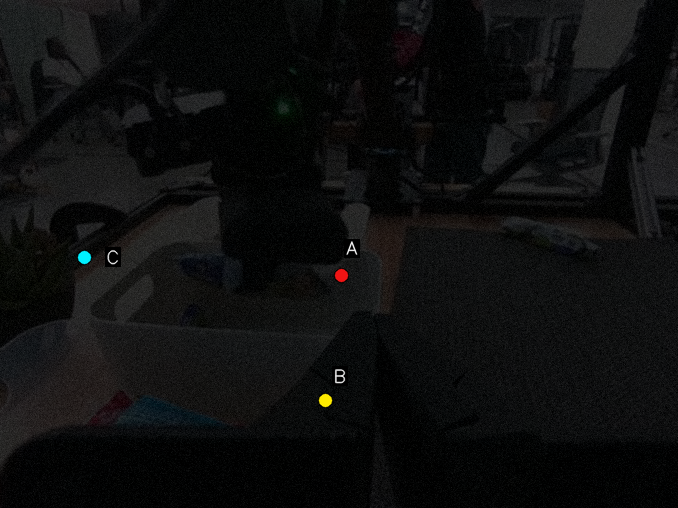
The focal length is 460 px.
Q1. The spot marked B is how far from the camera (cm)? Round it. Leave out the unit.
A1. 6

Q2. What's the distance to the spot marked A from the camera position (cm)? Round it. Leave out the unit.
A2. 41

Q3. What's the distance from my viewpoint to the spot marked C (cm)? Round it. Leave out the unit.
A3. 56

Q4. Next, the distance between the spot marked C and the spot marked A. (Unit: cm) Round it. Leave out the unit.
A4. 36

